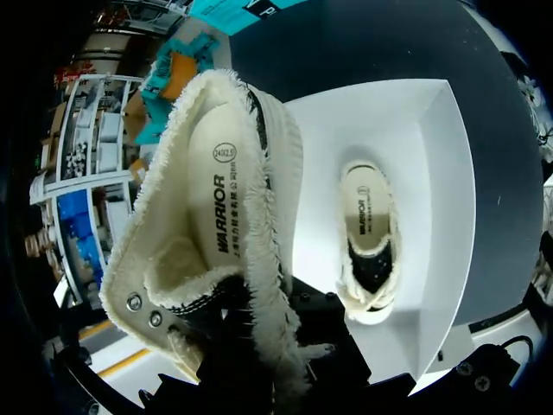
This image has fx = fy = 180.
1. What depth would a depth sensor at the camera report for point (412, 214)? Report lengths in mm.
229 millimeters
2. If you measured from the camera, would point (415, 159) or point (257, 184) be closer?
Point (257, 184)
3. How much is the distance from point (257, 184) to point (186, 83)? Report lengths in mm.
1664 millimeters
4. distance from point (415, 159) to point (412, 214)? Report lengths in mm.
84 millimeters
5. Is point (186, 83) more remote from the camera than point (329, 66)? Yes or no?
Yes
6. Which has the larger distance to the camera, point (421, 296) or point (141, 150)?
Point (141, 150)
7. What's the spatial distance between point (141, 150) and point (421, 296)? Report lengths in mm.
2189 millimeters
